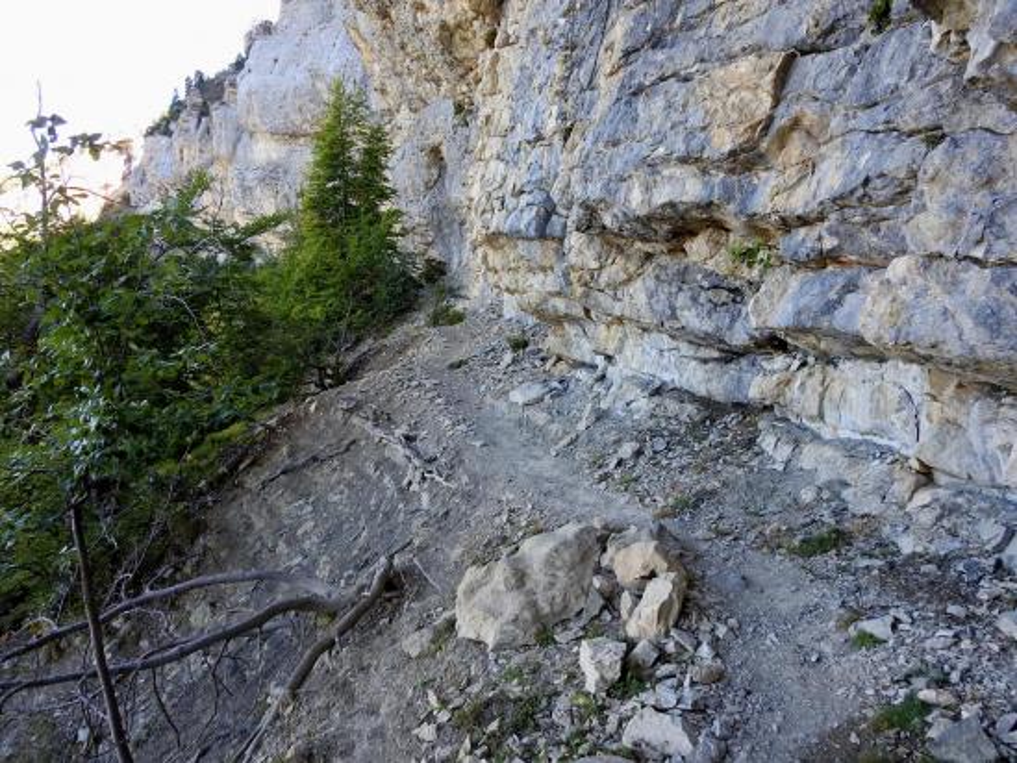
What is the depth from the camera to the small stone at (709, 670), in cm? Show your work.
Edge pixels: (688, 672), (725, 672)
Physical size across the view ≈ 29.2 cm
Size in the image = 725 − 688 = 37 px
Focal length ≈ 670 px
Distance from the camera = focal length × physical size ÷ size in the image = 670 × 29.2 ÷ 37 = 528.8 cm
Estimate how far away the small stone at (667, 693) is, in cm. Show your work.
Edge pixels: (667, 678), (667, 709)
Physical size across the view ≈ 24.4 cm
Size in the image = 709 − 678 = 31 px
Distance from the camera = focal length × physical size ÷ size in the image = 670 × 24.4 ÷ 31 = 527.4 cm
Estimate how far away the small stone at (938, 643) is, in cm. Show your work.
Edge pixels: (924, 642), (955, 642)
Physical size across the view ≈ 23.3 cm
Size in the image = 955 − 924 = 31 px
Distance from the camera = focal length × physical size ÷ size in the image = 670 × 23.3 ÷ 31 = 503.6 cm
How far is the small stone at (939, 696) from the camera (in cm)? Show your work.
Edge pixels: (916, 695), (957, 700)
Physical size across the view ≈ 28.3 cm
Size in the image = √((957 − 916)² + (700 − 695)²) = 41 px
Distance from the camera = focal length × physical size ÷ size in the image = 670 × 28.3 ÷ 41 = 462.5 cm
